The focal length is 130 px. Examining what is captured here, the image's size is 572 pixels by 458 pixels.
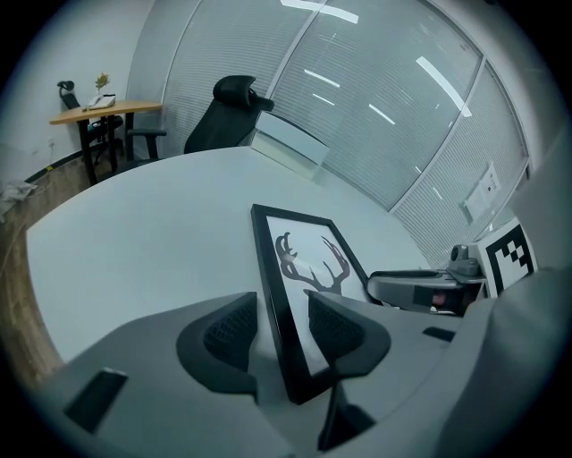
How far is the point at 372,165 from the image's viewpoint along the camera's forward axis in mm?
740

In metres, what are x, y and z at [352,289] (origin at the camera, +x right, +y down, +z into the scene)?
(0.076, 0.072, 0.138)

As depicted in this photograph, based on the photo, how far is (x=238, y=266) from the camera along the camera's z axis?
123 millimetres

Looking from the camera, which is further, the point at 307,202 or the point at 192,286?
the point at 307,202

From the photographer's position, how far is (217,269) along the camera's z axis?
0.111 meters

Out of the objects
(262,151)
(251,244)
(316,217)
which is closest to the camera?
(251,244)

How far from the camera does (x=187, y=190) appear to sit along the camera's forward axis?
16.2cm

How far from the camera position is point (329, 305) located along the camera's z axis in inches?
2.93

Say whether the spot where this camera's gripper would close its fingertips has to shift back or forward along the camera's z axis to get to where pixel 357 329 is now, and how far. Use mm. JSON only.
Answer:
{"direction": "back", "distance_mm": 57}

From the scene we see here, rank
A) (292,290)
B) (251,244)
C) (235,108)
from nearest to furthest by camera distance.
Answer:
(292,290) → (251,244) → (235,108)

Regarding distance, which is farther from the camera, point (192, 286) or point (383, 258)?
point (383, 258)

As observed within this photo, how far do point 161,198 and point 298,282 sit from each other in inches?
7.51

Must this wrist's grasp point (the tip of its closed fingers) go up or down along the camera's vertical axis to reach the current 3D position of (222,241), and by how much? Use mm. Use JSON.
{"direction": "up", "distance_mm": 37}

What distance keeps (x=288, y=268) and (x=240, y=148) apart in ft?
1.346

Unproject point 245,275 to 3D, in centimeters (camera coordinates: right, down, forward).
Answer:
(-3.8, 4.5, 11.9)

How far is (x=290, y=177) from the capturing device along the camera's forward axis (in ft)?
1.213

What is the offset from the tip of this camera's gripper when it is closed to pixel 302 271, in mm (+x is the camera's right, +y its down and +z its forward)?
(9, -8, 21)

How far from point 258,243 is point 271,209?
5.1 cm

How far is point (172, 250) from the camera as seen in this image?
102mm

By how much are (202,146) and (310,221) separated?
89.1 cm

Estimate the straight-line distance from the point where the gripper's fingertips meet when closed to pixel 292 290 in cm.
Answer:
0.9

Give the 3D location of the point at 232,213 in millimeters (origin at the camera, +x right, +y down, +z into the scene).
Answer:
(-70, -18, 171)

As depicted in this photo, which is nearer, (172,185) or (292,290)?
(292,290)

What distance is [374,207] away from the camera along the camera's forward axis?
67.4 cm

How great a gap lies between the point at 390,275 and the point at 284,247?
0.125 meters

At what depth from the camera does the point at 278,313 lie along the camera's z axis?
10.1 centimetres

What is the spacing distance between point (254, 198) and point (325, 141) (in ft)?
2.536
